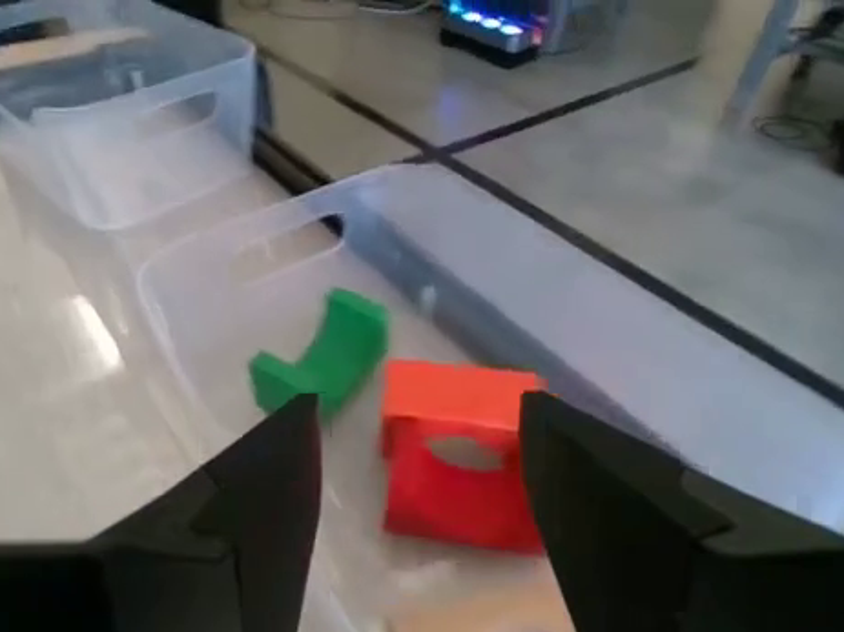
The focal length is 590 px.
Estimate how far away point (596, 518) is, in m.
0.077
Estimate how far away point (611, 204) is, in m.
1.951
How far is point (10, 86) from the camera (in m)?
0.426
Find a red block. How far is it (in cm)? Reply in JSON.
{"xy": [454, 478], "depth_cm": 20.8}
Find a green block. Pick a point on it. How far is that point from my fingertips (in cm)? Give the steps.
Where the fingertips would meet: at (416, 427), depth ≈ 10.9 cm
Green block: at (323, 356), depth ≈ 26.0 cm
Ahead = object depth - fingertip depth = 26.0 - 10.9 = 15.1 cm
Right of the fingertips ≈ -2.6 cm
Down from the fingertips ≈ -0.6 cm
Distance = √(ahead² + right² + down²) = √(15.1² + (-2.6)² + (-0.6)²) = 15.3 cm
